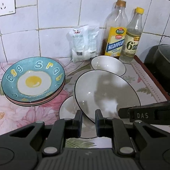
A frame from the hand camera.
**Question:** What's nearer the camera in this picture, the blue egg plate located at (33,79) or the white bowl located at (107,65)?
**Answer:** The blue egg plate.

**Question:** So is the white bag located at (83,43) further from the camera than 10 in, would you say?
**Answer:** Yep.

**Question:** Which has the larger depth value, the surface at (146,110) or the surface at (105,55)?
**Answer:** The surface at (105,55).

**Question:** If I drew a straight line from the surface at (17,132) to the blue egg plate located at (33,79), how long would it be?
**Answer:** 13.3 in.

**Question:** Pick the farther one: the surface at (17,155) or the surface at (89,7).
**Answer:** The surface at (89,7).

